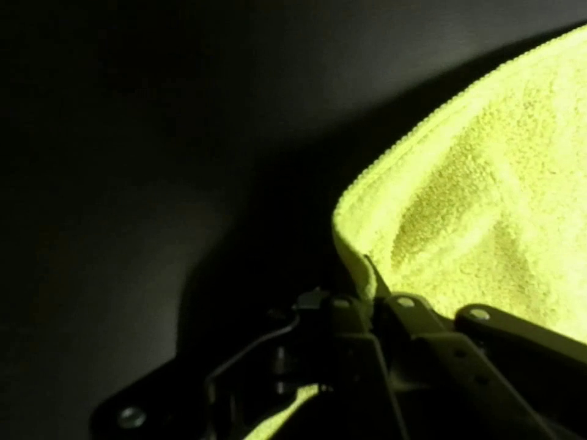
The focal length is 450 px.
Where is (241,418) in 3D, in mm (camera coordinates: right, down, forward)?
(-13, 49, 110)

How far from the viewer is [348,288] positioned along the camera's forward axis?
148 millimetres

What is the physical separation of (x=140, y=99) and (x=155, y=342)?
11.0cm

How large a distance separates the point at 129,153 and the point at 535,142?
175 millimetres

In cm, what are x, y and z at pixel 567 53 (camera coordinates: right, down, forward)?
(11.4, -7.0, 19.6)

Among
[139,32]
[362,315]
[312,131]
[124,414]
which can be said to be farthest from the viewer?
[312,131]

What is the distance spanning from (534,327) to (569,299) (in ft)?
0.459

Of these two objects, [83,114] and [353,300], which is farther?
[83,114]

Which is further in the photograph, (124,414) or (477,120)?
(477,120)

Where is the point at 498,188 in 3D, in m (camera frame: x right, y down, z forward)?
(0.091, -0.014, 0.206)

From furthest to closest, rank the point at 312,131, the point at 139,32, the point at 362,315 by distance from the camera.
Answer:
the point at 312,131 → the point at 139,32 → the point at 362,315

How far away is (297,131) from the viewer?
184 millimetres

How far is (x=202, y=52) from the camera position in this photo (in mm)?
166

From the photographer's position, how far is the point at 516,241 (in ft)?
0.712

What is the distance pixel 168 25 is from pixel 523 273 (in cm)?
19.4

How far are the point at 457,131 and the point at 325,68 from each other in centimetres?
6.3

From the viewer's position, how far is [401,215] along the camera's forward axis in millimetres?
203

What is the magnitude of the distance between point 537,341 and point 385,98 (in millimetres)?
112

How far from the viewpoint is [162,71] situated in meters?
0.165

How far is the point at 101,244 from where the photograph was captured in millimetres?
183

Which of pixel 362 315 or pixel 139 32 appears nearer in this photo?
pixel 362 315

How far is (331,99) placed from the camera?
0.183m

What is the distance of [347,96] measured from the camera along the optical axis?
184 mm
